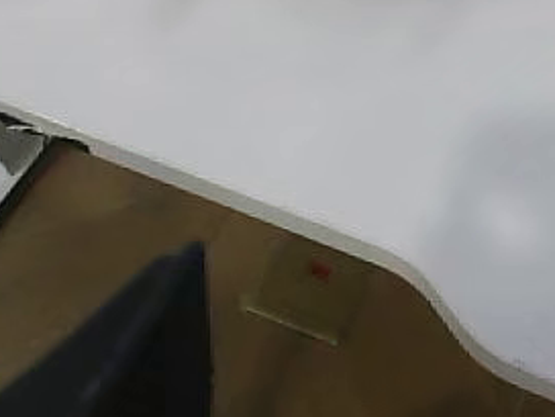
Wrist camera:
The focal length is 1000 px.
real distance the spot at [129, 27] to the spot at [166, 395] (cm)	38
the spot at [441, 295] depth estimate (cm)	38
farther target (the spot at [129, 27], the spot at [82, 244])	spot at [82, 244]
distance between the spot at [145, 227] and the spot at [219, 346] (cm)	20
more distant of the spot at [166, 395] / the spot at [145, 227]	spot at [145, 227]
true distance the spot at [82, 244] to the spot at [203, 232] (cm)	15
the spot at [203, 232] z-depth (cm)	134
